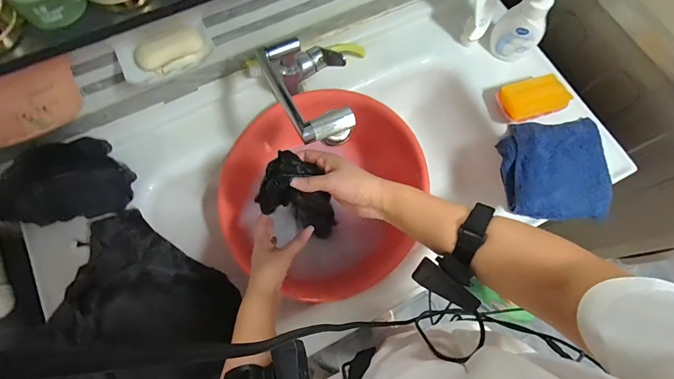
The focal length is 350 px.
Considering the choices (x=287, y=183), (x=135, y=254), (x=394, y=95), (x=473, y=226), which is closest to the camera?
(x=473, y=226)

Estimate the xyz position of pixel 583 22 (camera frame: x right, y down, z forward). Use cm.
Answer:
(49.9, -33.7, 70.9)

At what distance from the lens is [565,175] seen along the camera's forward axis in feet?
2.070

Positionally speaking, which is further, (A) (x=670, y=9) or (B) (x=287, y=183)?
(A) (x=670, y=9)

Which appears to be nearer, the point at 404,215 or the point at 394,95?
the point at 404,215

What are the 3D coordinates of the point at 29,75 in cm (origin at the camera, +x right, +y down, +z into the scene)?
(-46.5, -17.3, 53.1)

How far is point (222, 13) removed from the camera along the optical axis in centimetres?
54.1

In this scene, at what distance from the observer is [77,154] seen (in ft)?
1.829

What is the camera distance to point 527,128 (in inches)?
25.70

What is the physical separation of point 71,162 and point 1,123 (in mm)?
94

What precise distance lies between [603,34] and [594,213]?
0.359 m

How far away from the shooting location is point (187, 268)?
59.9 cm

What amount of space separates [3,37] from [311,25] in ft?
1.432

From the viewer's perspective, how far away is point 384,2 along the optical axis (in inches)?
27.19

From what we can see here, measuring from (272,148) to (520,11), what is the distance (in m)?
0.514

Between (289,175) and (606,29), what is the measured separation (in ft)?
2.254

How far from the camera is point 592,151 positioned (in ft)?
2.114

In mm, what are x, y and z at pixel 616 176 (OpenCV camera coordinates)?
(551, -25, 692)

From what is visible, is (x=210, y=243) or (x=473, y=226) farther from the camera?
(x=210, y=243)

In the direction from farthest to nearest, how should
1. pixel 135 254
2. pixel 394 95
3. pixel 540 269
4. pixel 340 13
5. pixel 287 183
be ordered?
pixel 394 95 > pixel 340 13 > pixel 135 254 > pixel 287 183 > pixel 540 269

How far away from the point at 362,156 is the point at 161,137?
0.397 metres

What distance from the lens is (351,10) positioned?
0.667 meters

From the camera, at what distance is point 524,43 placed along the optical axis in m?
0.675
